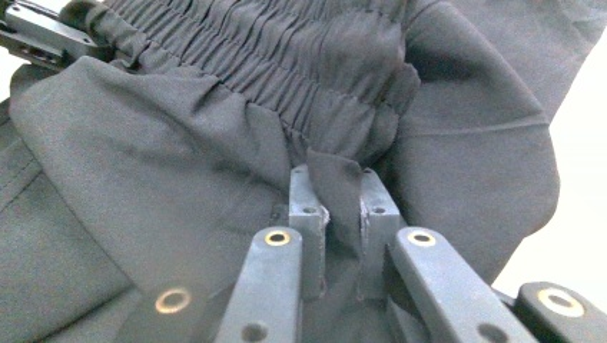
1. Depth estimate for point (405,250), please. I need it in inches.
2.6 inches
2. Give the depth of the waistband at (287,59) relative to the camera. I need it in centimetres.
13.8 centimetres
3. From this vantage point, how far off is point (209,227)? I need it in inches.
4.6 inches
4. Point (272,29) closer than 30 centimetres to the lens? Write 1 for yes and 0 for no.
1
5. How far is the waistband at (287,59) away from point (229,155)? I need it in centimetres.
5.0 centimetres
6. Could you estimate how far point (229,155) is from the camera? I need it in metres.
0.126 metres
